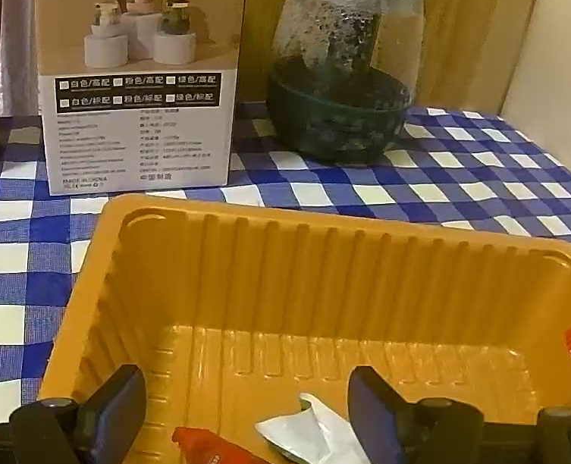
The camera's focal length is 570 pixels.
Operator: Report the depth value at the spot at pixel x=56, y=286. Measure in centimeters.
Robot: The estimated depth of the spot at pixel x=56, y=286 from the camera is 30.6 centimeters.
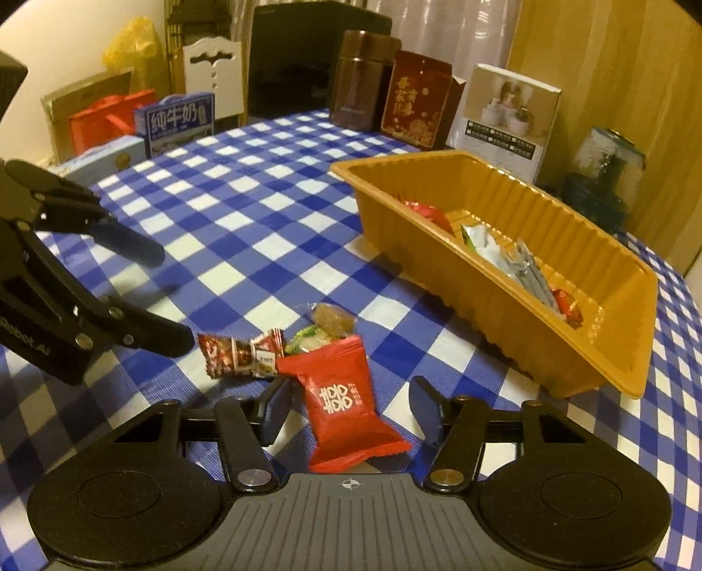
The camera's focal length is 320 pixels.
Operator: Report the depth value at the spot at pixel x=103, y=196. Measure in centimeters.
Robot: The estimated depth of the spot at pixel x=103, y=196 from the camera is 29.4 centimeters.
